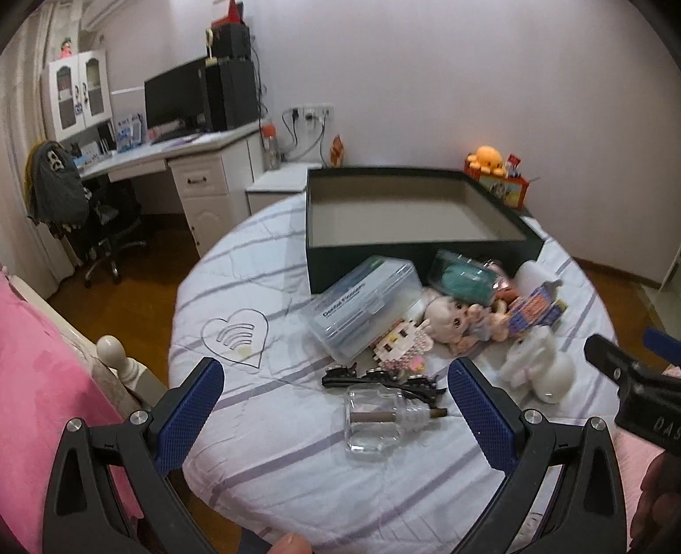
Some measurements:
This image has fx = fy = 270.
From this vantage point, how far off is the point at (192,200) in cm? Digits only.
108.5

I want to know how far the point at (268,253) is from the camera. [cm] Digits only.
31.3

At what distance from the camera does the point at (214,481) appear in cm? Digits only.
13.0

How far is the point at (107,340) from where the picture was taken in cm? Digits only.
37.3

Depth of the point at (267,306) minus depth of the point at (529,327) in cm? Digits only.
6.6

